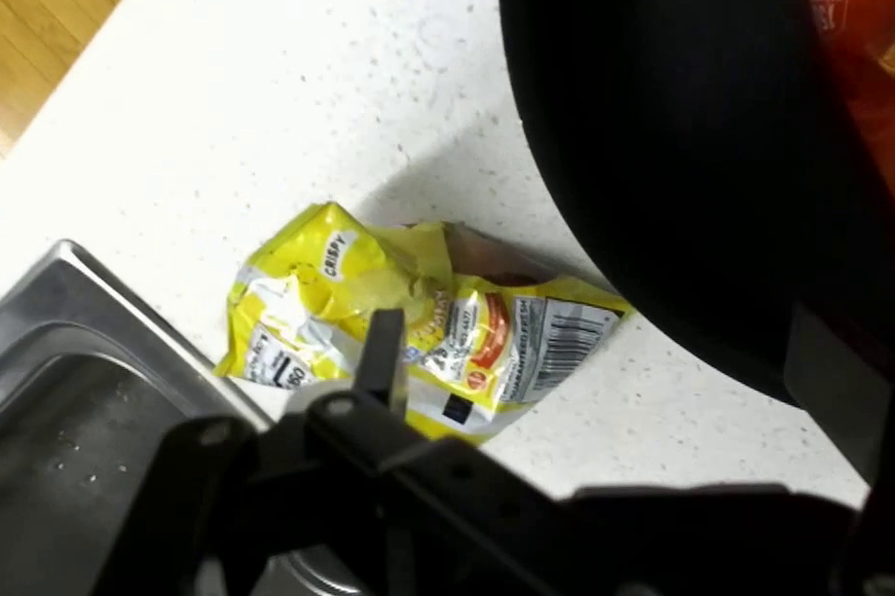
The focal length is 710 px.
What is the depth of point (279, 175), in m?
0.31
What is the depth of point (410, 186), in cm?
29.3
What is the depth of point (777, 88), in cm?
23.5
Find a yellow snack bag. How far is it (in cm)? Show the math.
Location: (507, 320)
Edges: (240, 271), (573, 369)
Size in pixels = sqrt((573 - 240)^2 + (369 - 271)^2) = 347 px
Physical size ≈ 13.2 cm
Distance = focal length * physical size / size in pixels = 710 * 13.2 / 347 = 27.0 cm
